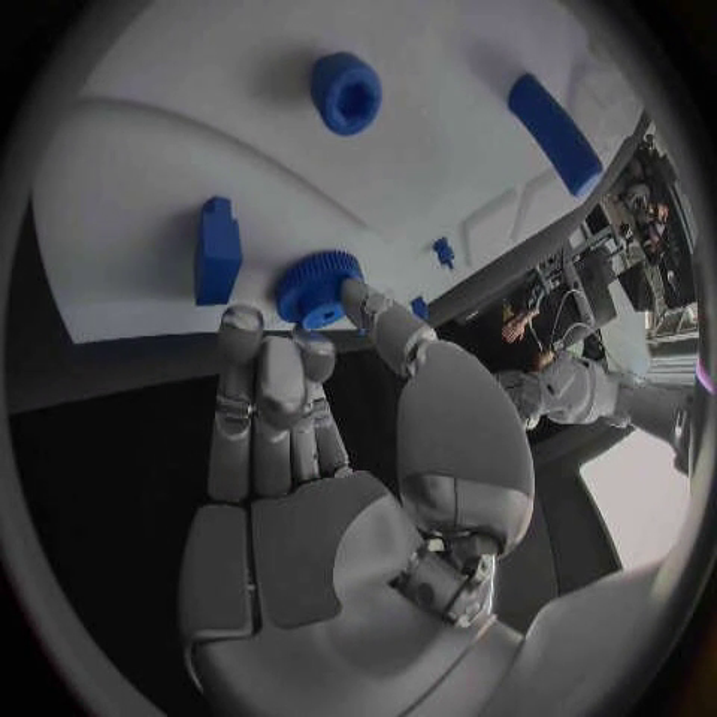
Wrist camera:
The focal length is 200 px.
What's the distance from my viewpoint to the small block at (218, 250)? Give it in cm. 4.9 cm.
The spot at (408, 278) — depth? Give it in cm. 19.3 cm.
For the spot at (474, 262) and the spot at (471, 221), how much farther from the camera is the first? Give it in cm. 7.0 cm.
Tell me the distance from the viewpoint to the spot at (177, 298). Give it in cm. 8.2 cm.
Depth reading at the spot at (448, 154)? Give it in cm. 6.8 cm.
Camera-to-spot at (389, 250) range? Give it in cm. 13.6 cm.
